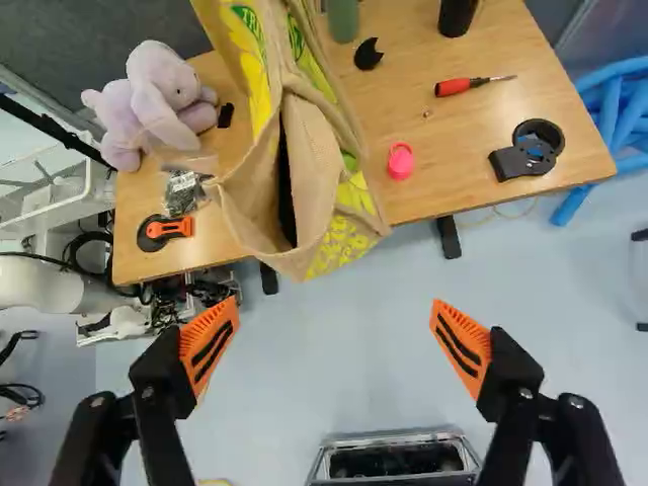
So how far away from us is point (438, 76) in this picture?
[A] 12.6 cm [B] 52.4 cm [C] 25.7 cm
[B]
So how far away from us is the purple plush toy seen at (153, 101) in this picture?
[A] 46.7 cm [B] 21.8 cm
[A]
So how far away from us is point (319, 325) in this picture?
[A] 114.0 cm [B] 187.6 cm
[A]
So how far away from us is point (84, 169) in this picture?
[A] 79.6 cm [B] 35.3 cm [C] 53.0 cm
[A]
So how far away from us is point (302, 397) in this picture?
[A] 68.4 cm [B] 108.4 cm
[B]
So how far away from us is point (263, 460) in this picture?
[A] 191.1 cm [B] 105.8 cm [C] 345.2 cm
[B]
